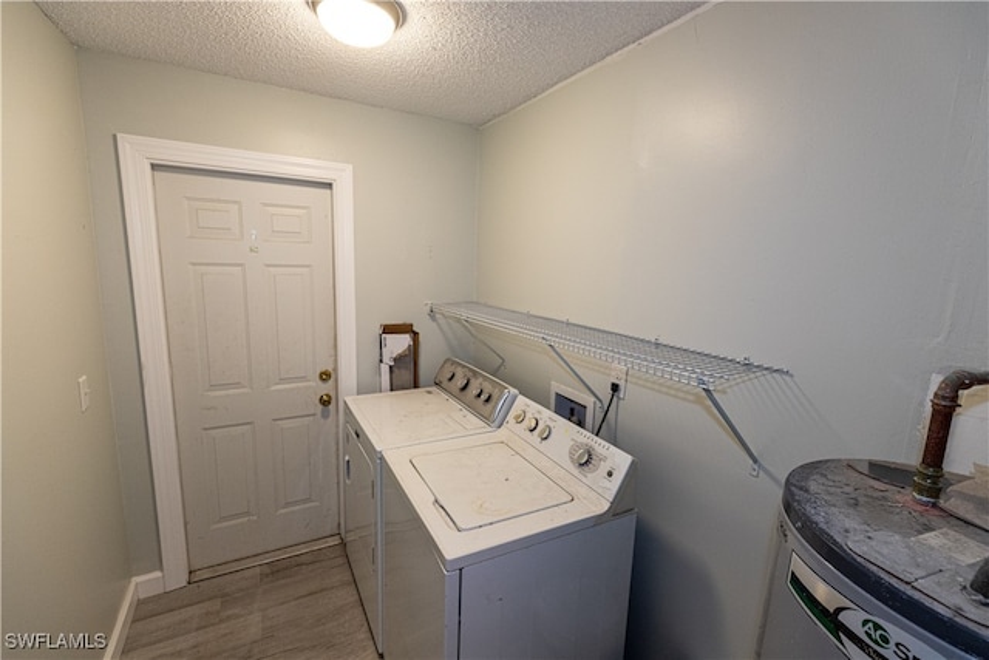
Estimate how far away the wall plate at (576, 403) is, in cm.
177.8
